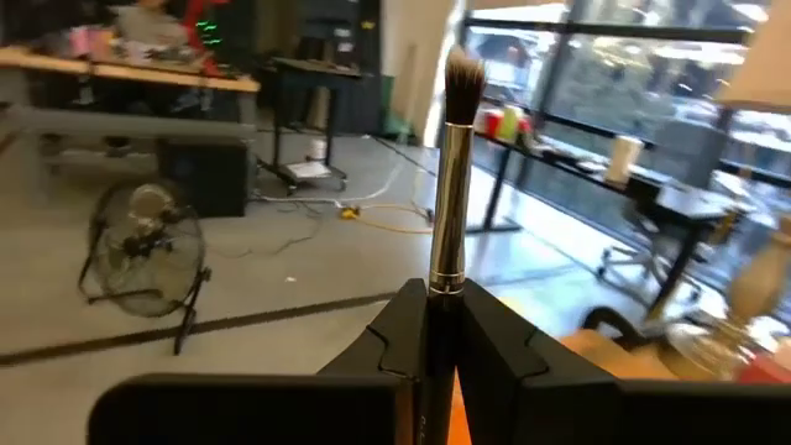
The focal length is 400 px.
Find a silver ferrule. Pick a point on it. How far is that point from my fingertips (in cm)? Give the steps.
Where the fingertips would meet: at (436, 296), depth ≈ 11.0 cm
Silver ferrule: at (446, 278), depth ≈ 8.9 cm
Ahead = object depth − fingertip depth = 8.9 − 11.0 = -2.1 cm
Right of the fingertips ≈ 0.0 cm
Down from the fingertips ≈ -0.8 cm
Total distance = √(ahead² + right² + down²) = √((-2.1)² + 0.0² + (-0.8)²) = 2.2 cm
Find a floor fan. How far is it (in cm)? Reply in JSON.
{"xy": [146, 245], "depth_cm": 153.2}
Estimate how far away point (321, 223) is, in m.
2.768
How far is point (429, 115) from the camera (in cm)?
501.1
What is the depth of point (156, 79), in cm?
224.1
